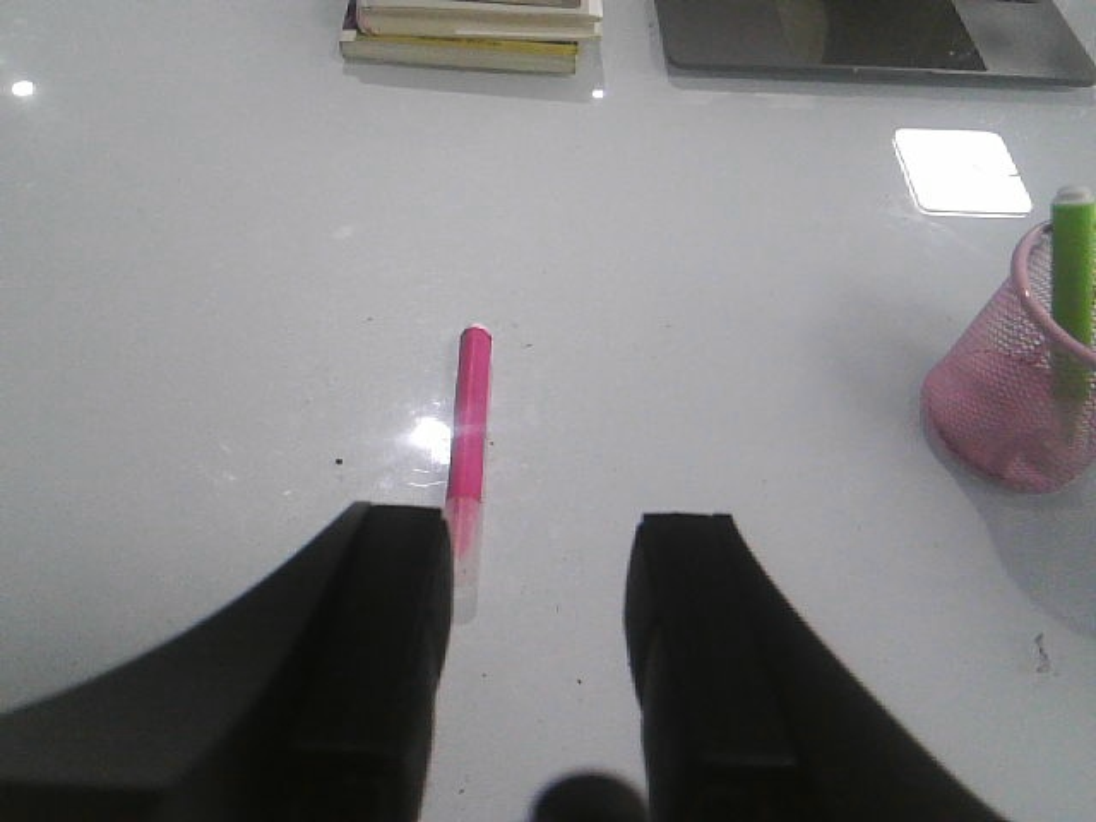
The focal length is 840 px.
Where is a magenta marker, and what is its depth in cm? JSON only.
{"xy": [473, 372], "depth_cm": 39.7}
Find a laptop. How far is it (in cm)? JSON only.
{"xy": [937, 41], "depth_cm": 59.0}
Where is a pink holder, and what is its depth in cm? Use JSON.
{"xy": [995, 403], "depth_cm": 36.8}
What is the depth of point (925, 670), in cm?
34.5
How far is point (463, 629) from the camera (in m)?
0.34
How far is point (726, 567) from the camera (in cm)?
10.2
